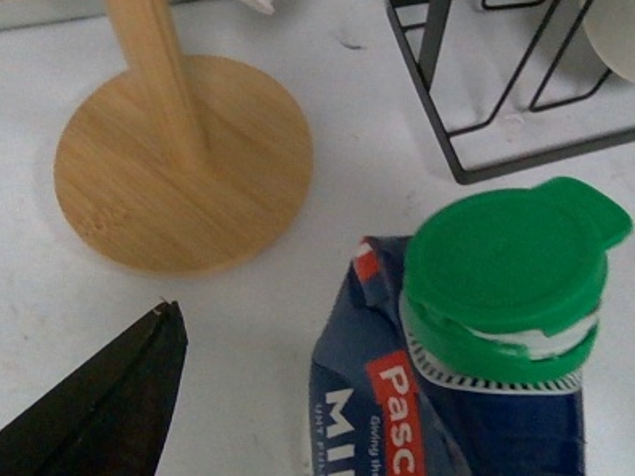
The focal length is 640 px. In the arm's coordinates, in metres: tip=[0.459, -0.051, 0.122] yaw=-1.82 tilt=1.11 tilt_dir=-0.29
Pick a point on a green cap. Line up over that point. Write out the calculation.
Green cap: pixel (507, 269)
Going straight down, the gripper lands at: (434, 308)
Gap right in the image ≈ 0.010 m
Gap up in the image ≈ 0.002 m
Image right, in the arm's axes = (cos(yaw), sin(yaw)) = (cos(-1.82), sin(-1.82)) = (-0.247, -0.969)
Image up, in the arm's axes = (-sin(yaw), cos(yaw)) = (0.969, -0.247)
Move = gap right · image right + gap up · image up = 0.010 · (-0.247, -0.969) + 0.002 · (0.969, -0.247) = (-0.001, -0.010) m
Goal = tip + move = (0.459, -0.051) + (-0.001, -0.010) = (0.458, -0.061) m
Length of the move = √((-0.001)² + (-0.010)²) = 0.010 m
Lined up before moving (within 0.02 m)? 0.010 < 0.02, so yes
